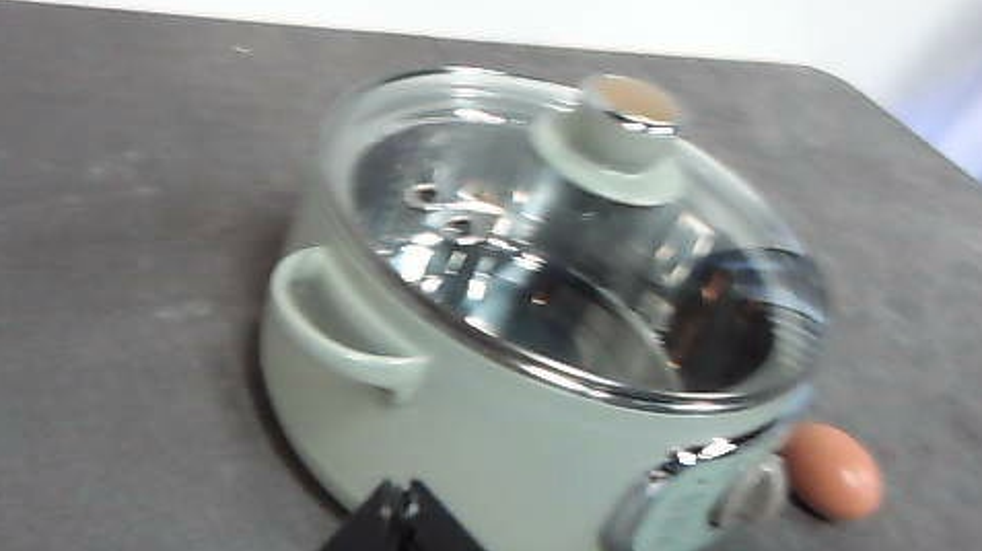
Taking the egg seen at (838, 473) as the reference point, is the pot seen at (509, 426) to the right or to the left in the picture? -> left
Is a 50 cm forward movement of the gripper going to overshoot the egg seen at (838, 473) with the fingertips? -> yep
